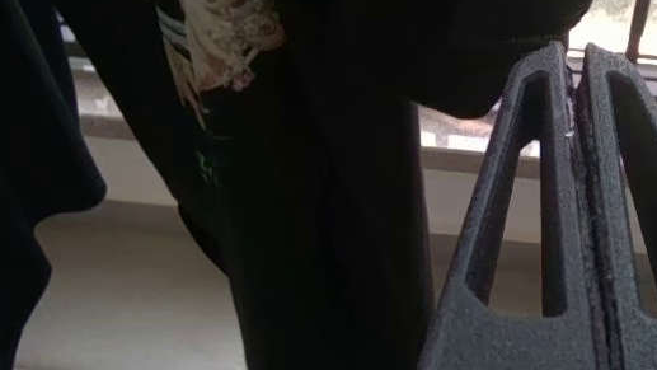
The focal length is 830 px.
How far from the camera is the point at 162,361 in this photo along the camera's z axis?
1355 mm

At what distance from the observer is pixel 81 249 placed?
1.512 metres

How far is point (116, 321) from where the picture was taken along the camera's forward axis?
1415mm

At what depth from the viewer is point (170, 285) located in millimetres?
1442
